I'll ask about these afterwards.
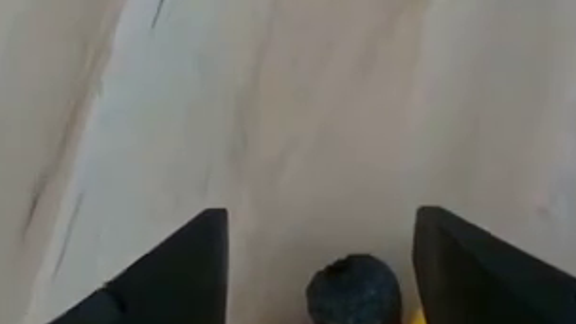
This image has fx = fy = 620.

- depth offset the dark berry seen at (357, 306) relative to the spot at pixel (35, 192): -2.4 centimeters.
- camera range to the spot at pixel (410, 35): 18.0 centimeters.
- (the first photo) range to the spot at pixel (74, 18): 18.3 centimeters.
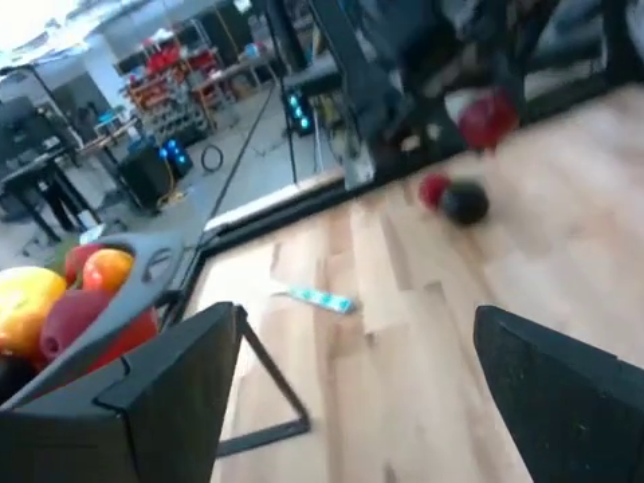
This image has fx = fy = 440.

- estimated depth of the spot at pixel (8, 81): 400.1 centimeters.
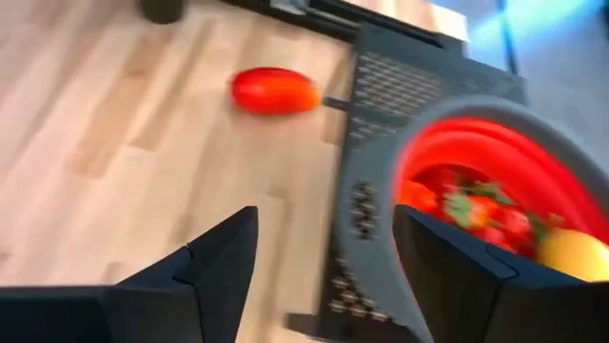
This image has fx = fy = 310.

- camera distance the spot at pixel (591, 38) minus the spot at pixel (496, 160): 206.8 centimeters.
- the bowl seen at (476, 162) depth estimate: 25.1 centimeters.
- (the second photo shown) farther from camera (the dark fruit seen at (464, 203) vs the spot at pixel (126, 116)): The spot at pixel (126, 116).
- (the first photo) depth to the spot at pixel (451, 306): 9.1 centimeters.
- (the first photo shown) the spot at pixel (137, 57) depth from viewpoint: 18.0 centimeters.
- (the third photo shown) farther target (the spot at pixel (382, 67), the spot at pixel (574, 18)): The spot at pixel (574, 18).
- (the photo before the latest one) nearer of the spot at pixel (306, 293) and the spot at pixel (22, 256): The spot at pixel (306, 293).
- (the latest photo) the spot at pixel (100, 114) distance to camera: 36.7 centimeters.
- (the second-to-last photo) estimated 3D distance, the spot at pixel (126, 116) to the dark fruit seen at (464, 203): 468.4 centimeters.
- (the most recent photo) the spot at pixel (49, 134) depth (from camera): 34.5 centimeters.
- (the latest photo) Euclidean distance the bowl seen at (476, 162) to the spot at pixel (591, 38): 306.5 centimeters.
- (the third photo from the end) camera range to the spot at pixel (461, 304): 8.8 centimeters.
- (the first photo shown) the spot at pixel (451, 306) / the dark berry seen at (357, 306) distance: 6.1 centimeters.
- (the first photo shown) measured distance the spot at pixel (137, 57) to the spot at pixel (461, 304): 12.6 centimeters.
